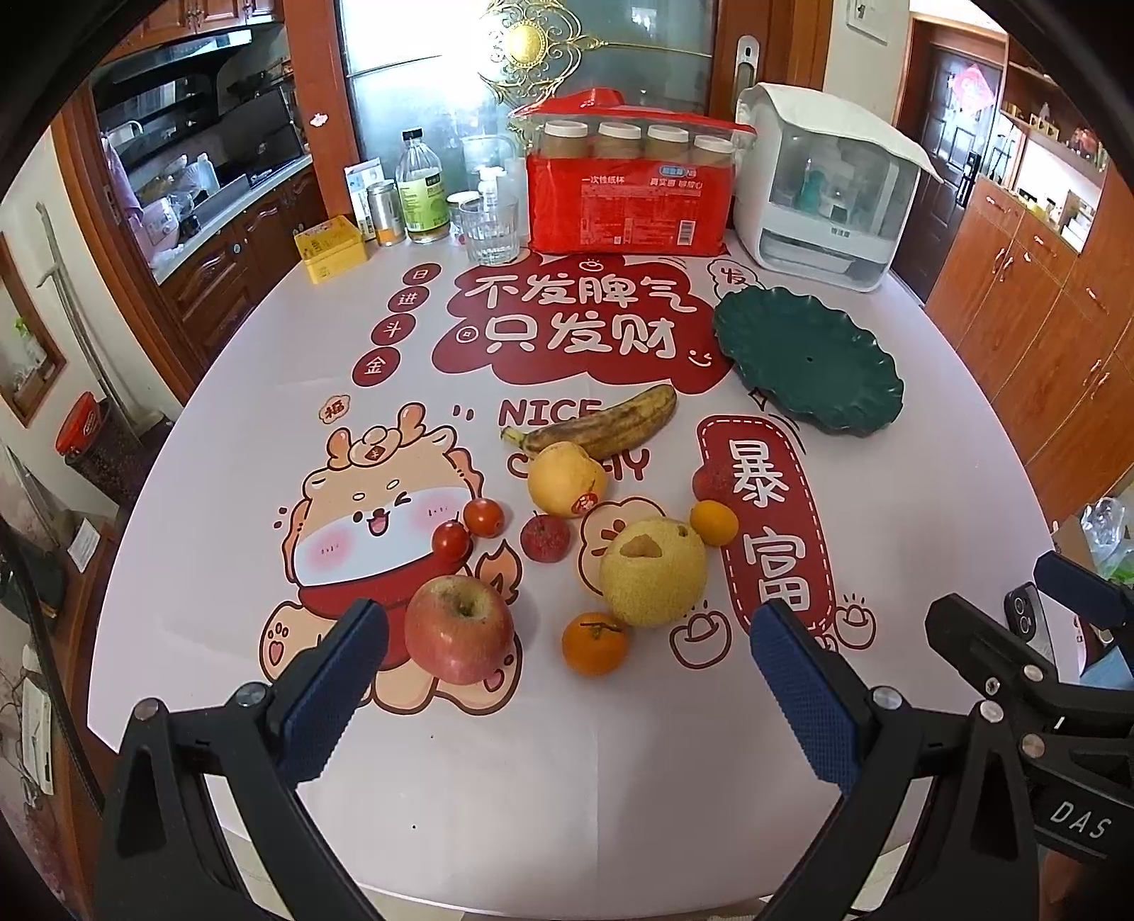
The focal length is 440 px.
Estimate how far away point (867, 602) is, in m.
0.278
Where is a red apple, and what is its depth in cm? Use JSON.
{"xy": [458, 621], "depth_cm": 23.0}
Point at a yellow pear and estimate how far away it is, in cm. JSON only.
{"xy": [565, 481], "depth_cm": 29.0}
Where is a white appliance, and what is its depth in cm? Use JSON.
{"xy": [828, 177], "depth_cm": 41.6}
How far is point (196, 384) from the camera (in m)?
1.007
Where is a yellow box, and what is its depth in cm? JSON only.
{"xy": [332, 247], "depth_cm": 53.7}
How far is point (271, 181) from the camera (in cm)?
115.9
